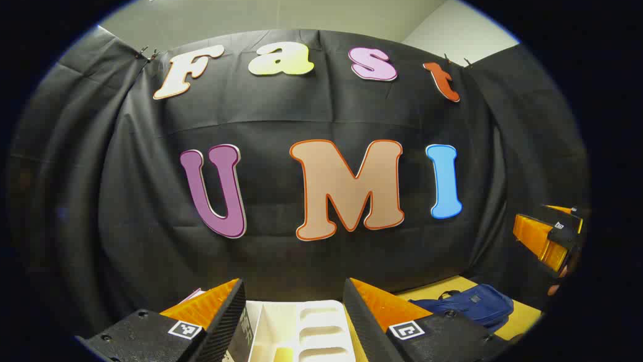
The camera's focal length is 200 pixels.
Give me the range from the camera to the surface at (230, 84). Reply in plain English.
I'd estimate 59.5 cm.
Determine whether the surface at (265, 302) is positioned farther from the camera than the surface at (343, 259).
no
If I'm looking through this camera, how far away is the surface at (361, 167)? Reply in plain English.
Somewhere near 58.8 cm.
